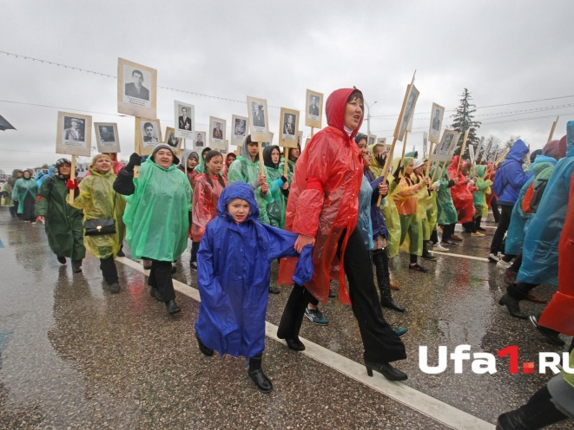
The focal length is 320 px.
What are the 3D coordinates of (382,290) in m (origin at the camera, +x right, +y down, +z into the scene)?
(1.04, 0.82, 3.47)

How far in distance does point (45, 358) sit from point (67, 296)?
63.6 inches

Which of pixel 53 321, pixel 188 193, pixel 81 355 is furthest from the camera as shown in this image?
pixel 188 193

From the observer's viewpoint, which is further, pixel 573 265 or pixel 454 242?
pixel 454 242

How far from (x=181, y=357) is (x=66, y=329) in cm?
136

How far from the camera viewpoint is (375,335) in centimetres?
212

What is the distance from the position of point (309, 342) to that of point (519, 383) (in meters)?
1.48

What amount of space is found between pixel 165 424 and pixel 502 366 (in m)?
2.32

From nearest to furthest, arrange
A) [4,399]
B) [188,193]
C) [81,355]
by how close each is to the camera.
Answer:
[4,399] → [81,355] → [188,193]

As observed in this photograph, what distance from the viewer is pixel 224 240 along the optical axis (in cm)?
220

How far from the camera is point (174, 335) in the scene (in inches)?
112

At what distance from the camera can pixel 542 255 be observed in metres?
2.73

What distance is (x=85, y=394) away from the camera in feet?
6.80

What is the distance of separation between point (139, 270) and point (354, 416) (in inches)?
164

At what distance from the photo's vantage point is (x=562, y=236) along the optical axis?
2170mm

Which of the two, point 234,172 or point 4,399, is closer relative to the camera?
point 4,399

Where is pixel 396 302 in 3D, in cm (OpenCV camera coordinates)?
(119, 96, 348)

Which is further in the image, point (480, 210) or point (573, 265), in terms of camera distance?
point (480, 210)

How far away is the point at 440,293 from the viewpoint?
382 cm

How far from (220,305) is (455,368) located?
68.0 inches

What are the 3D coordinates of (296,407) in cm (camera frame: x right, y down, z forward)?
(6, 115, 190)

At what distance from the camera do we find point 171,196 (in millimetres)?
3495

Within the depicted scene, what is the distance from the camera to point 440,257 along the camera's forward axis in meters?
5.60
